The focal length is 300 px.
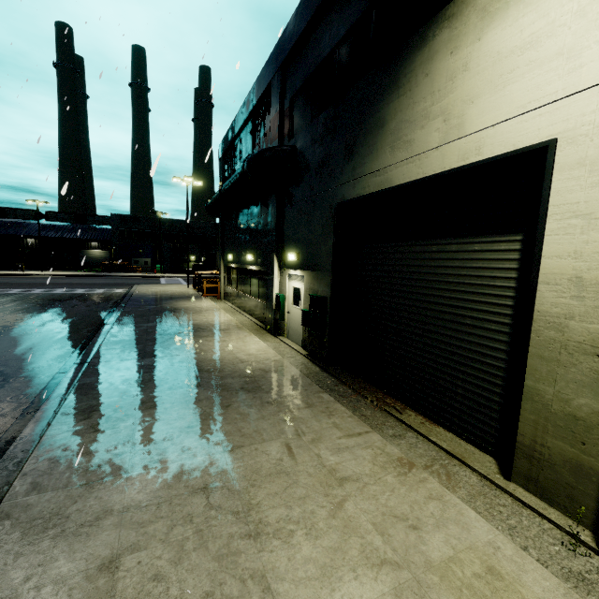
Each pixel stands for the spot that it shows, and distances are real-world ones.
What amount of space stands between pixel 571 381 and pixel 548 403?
0.41m

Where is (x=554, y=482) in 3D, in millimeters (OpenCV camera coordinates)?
(3182, 2283, 3736)

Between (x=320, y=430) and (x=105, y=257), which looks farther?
(x=105, y=257)

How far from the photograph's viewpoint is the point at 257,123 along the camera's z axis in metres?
14.0

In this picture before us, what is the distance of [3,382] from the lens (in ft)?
23.5

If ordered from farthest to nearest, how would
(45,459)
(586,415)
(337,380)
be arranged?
1. (337,380)
2. (45,459)
3. (586,415)

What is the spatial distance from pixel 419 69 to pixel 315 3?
5346mm

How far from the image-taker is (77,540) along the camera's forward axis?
3.00 metres

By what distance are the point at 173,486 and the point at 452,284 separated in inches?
207

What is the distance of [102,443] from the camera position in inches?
180

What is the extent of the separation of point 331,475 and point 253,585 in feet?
5.41

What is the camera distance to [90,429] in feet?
16.1

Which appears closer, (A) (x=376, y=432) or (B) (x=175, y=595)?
(B) (x=175, y=595)

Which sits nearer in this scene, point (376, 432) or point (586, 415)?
point (586, 415)

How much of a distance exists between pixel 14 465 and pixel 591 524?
23.5 feet

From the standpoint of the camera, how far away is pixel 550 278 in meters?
3.73

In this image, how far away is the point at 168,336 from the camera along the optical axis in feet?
35.6

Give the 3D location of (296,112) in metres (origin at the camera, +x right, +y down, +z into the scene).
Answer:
(-0.12, -6.62, 10.62)

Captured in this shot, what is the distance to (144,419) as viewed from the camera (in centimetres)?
527

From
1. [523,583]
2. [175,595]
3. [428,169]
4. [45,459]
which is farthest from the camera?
[428,169]

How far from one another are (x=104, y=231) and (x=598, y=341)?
2662 inches

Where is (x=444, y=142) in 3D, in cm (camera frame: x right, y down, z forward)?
(245, -266, 507)

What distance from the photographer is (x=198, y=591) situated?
2590 mm
